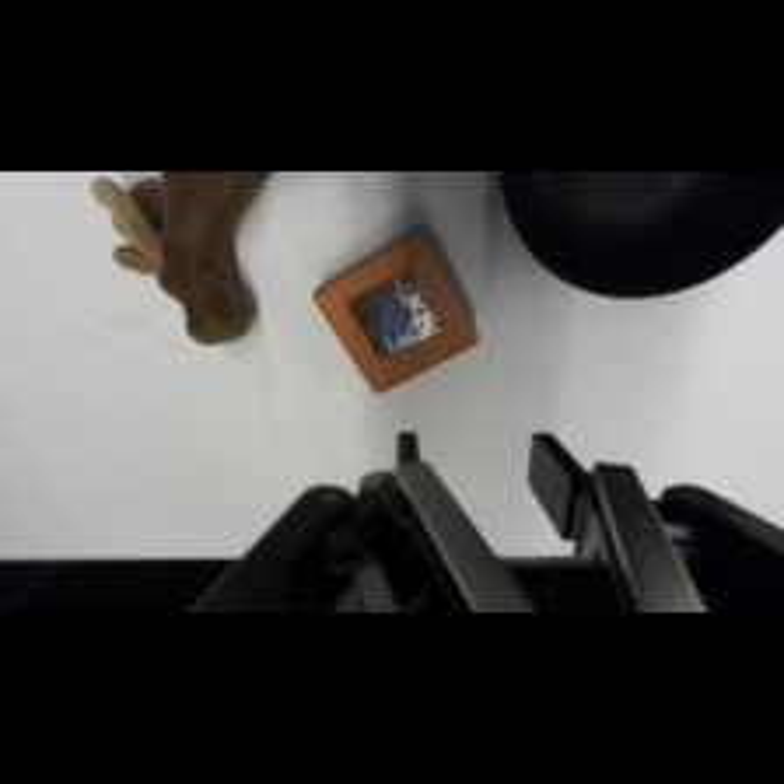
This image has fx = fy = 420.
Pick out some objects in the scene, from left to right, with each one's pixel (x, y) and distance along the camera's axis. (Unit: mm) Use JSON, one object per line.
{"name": "brown moose plush toy", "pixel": [176, 229], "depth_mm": 276}
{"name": "orange square box", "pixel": [414, 253], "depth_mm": 287}
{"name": "black bowl", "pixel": [600, 232], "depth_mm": 304}

